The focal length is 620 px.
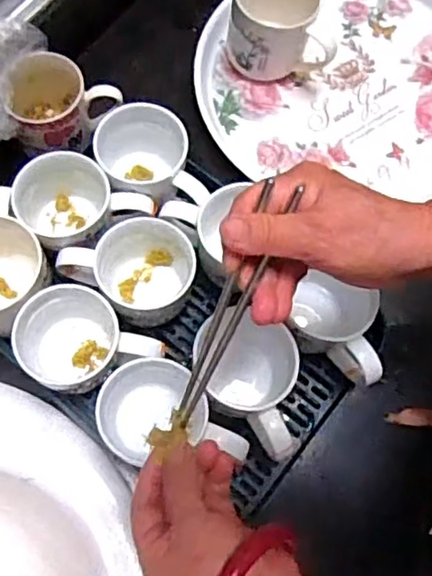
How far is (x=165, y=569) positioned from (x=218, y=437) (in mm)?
120

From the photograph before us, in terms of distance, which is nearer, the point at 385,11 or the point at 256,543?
the point at 256,543

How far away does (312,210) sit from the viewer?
0.337 metres

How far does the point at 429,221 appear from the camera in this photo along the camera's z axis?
34.4 cm

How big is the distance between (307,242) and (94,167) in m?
0.249

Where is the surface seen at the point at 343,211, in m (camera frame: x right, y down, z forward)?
(0.068, -0.041, 0.337)

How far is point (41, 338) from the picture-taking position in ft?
1.702

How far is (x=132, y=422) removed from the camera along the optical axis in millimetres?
509

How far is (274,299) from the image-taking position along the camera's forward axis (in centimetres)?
37.0

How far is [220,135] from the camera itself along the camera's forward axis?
2.034 feet

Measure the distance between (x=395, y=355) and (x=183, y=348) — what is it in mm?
190

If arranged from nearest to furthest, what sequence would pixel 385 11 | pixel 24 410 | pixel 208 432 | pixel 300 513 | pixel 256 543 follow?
pixel 256 543, pixel 208 432, pixel 24 410, pixel 300 513, pixel 385 11

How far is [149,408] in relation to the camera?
20.18 inches

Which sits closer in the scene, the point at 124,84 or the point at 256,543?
the point at 256,543

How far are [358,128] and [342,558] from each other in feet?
1.369

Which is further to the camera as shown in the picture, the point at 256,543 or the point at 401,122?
the point at 401,122

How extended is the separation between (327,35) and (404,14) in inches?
3.45

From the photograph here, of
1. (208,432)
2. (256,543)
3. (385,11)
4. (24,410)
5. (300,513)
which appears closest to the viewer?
(256,543)

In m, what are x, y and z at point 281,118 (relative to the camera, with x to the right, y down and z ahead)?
(0.067, -0.176, 0.640)

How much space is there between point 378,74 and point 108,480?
49.2 centimetres

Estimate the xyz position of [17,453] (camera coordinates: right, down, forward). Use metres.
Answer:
(-0.168, 0.140, 0.515)

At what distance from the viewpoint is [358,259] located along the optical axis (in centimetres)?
34.2

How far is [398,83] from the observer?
26.14 inches
